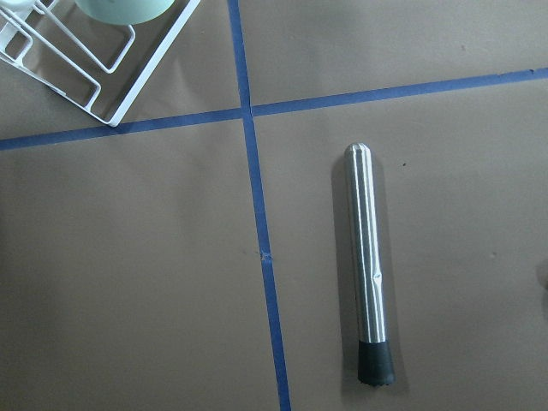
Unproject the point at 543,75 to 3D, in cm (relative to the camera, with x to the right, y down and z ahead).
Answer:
(24.7, -12.1, 36.4)

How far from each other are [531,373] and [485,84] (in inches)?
10.51

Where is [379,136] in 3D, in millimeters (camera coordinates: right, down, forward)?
(96, -65, 365)

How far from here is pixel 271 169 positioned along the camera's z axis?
1.197 ft

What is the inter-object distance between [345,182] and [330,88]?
0.088m

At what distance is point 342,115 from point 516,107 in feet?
0.523

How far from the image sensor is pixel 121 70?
14.38 inches

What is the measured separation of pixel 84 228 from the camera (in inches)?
14.36

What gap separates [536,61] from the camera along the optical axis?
365 millimetres

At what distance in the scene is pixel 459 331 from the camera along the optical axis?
360 millimetres

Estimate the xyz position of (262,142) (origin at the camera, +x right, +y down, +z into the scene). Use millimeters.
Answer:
(-11, -60, 365)

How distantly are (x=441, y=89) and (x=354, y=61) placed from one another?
0.276 feet

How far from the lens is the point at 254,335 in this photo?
0.362 m

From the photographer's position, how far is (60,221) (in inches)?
14.37

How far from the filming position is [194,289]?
14.29 inches

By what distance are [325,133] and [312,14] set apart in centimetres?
11.0

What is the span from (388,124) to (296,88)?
90mm

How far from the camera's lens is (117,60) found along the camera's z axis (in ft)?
1.188
